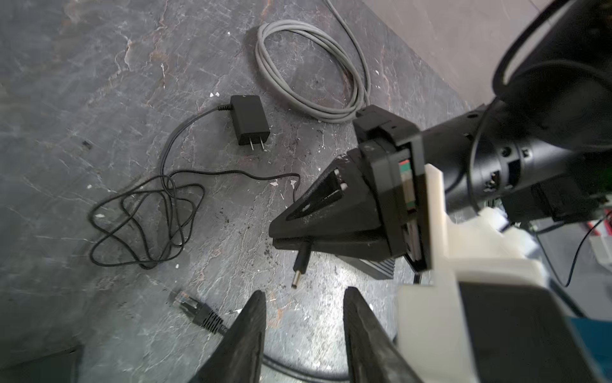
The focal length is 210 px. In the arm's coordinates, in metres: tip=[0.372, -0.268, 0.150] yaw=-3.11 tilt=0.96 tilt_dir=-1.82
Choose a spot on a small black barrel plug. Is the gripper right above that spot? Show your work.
Small black barrel plug: pixel (300, 265)
Going straight down, the gripper lands at: (250, 297)
Error right in the image ≈ 0.010 m
Error up in the image ≈ 0.019 m
Image right, in the arm's axes = (cos(yaw), sin(yaw)) = (cos(-3.11), sin(-3.11)) = (-1.000, -0.032)
Image up, in the arm's axes = (-sin(yaw), cos(yaw)) = (0.032, -1.000)
Move = error right · image right + error up · image up = 0.010 · (-1.000, -0.032) + 0.019 · (0.032, -1.000) = (-0.009, -0.019) m
Goal = tip + move = (0.372, -0.268) + (-0.009, -0.019) = (0.363, -0.287) m
Distance to move = √((-0.009)² + (-0.019)²) = 0.021 m
Lined up (within 0.02 m)? 0.021 ≥ 0.02, so no
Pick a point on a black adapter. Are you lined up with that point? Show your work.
Black adapter: pixel (249, 119)
Going straight down, the gripper lands at: (250, 297)
Error right in the image ≈ -0.025 m
Error up in the image ≈ 0.174 m
Image right, in the arm's axes = (cos(yaw), sin(yaw)) = (cos(-3.11), sin(-3.11)) = (-1.000, -0.032)
Image up, in the arm's axes = (-sin(yaw), cos(yaw)) = (0.032, -1.000)
Move = error right · image right + error up · image up = -0.025 · (-1.000, -0.032) + 0.174 · (0.032, -1.000) = (0.031, -0.173) m
Goal = tip + move = (0.372, -0.268) + (0.031, -0.173) = (0.403, -0.441) m
Distance to move = √(0.031² + (-0.173)²) = 0.176 m
Lined up (within 0.02 m)? 0.176 ≥ 0.02, so no
